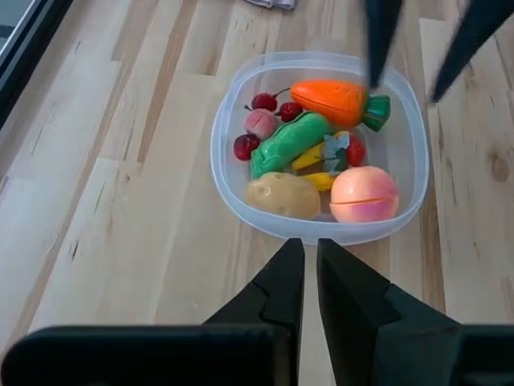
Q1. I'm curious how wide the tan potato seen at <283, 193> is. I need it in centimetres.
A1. Probably around 3.2 cm.

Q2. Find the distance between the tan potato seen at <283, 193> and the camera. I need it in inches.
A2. Approximately 10.7 in.

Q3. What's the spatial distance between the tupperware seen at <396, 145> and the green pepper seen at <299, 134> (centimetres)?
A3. approx 10.7 cm

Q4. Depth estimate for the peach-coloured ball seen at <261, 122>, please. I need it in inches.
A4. The depth is 12.0 in.

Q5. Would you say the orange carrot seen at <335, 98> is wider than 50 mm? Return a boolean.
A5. False

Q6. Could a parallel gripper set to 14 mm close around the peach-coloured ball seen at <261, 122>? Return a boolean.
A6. False

